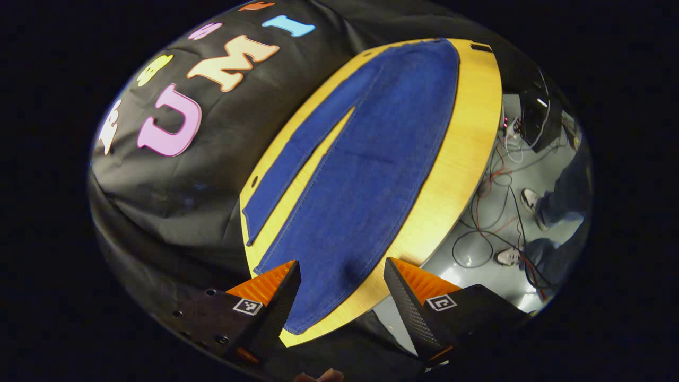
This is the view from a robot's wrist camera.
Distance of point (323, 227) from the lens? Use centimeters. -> Approximately 25.0 cm
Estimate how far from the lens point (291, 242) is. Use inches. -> Approximately 11.4 in
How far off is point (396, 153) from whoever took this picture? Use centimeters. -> Approximately 21.3 cm
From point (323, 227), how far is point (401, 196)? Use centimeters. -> Approximately 12.7 cm
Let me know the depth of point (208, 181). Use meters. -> Approximately 0.615 m
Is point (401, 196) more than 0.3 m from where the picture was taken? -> No
